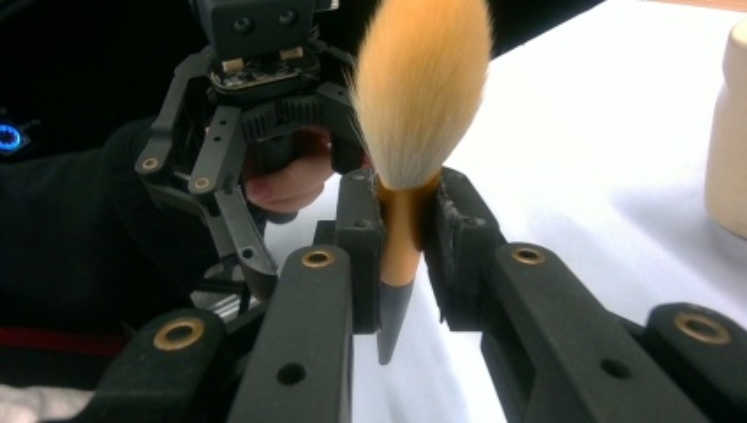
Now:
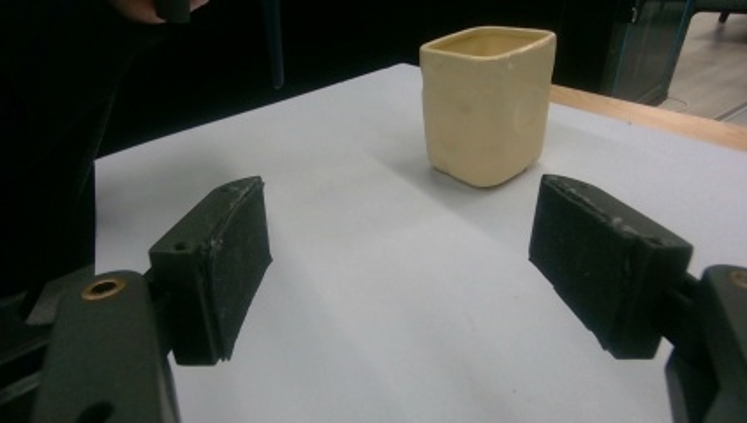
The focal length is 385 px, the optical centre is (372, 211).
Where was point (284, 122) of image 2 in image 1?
hidden
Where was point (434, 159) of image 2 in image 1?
[724, 222]
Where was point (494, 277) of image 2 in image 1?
out of view
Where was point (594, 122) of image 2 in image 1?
out of view
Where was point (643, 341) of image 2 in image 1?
on the gripper
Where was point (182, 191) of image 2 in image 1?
hidden
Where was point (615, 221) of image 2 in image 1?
on the gripper
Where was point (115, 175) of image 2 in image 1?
hidden
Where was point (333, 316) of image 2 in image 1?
out of view
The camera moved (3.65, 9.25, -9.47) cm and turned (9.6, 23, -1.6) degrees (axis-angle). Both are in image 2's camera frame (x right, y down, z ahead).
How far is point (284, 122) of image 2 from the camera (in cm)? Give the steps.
In image 1: hidden, so can't triangulate
Estimated depth ≈ 52.4 cm
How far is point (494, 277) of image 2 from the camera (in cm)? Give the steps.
In image 1: out of view, so can't triangulate
Estimated depth ≈ 24.3 cm
